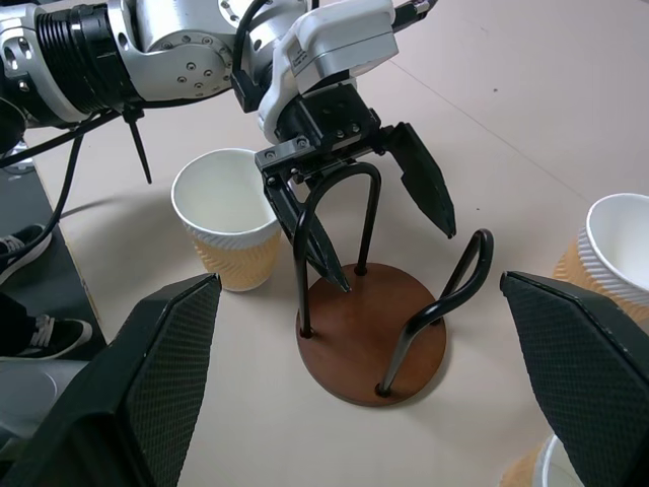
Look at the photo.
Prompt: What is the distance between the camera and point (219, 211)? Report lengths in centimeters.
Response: Estimated at 29.3 centimeters.

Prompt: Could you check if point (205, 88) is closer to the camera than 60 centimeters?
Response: Yes.

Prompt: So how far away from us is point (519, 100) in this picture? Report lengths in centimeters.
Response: Around 44.0 centimeters.

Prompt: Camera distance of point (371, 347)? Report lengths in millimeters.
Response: The camera is 283 millimeters from point (371, 347).

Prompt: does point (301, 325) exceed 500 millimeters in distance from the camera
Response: No.

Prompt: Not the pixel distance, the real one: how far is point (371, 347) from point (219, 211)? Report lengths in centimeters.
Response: Looks like 14.6 centimeters.

